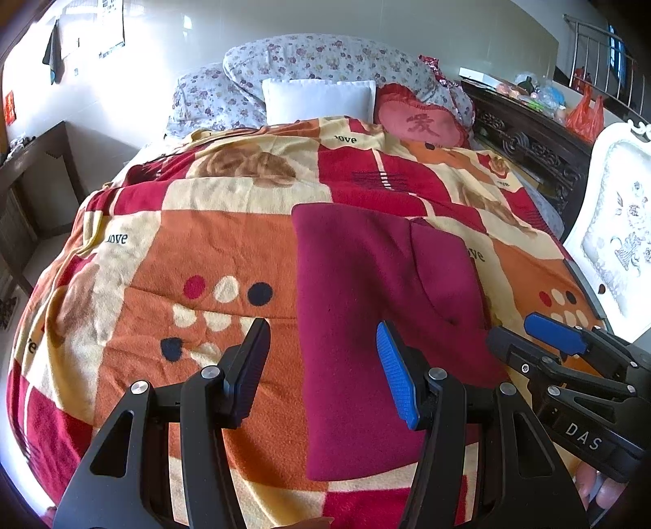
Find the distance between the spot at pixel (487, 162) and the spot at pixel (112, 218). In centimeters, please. approx. 101.0 cm
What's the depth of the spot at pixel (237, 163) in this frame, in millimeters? approx. 405 mm
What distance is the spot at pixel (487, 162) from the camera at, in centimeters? approx. 64.9 cm
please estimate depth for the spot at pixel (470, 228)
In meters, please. approx. 0.338 m
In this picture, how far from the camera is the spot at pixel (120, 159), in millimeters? approx. 1015 mm
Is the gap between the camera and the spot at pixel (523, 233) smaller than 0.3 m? no
